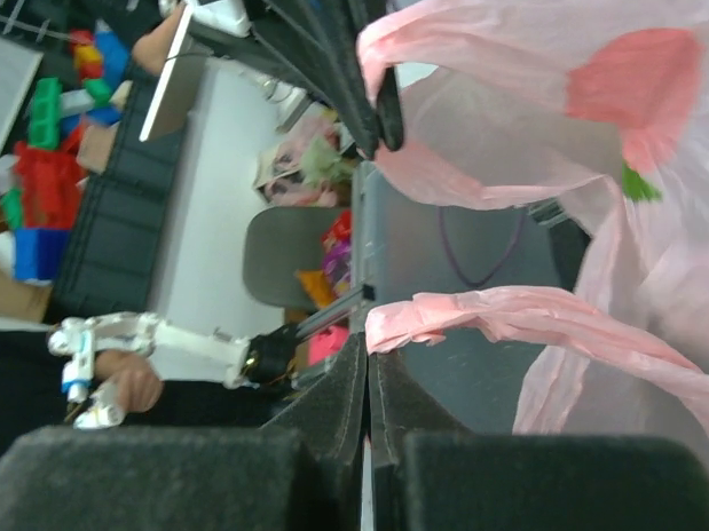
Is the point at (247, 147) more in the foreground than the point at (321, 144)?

No.

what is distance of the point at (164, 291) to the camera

221 cm.

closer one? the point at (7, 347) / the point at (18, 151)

The point at (7, 347).

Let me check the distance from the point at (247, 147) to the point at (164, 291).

96 cm.

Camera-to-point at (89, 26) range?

276 cm.

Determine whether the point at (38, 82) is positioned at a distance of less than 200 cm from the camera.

No.

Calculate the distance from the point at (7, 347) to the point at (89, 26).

233 cm.

